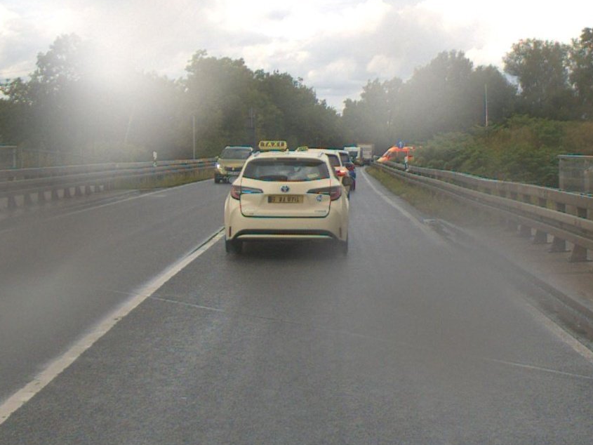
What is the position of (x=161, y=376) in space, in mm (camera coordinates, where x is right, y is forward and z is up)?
(-892, 7607, -963)

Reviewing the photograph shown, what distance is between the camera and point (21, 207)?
25.7 m

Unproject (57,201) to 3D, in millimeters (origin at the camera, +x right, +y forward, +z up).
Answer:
(-5973, 28746, 502)

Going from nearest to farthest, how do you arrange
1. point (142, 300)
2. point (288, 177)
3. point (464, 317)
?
point (464, 317) < point (142, 300) < point (288, 177)

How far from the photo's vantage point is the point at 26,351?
8.33 meters

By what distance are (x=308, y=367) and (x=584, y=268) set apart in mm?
6432

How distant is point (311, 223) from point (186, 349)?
21.8 ft

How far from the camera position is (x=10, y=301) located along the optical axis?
36.3 feet

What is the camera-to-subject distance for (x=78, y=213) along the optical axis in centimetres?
2592

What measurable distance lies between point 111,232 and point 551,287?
10108 millimetres

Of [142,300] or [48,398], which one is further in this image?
[142,300]

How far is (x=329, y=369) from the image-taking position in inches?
309

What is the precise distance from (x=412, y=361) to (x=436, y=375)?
40cm

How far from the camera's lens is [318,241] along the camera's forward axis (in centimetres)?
1548

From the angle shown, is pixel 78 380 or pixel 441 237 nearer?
pixel 78 380

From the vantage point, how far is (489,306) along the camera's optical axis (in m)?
11.2

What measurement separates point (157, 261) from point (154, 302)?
4278 millimetres

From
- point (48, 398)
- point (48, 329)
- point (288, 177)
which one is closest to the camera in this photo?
point (48, 398)

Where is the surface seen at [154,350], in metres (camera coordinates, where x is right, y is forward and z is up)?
(-1.04, 8.47, -0.89)

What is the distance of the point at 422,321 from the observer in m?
10.0

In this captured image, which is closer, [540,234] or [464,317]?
[464,317]

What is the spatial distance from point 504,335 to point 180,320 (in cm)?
283

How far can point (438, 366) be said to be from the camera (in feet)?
25.9
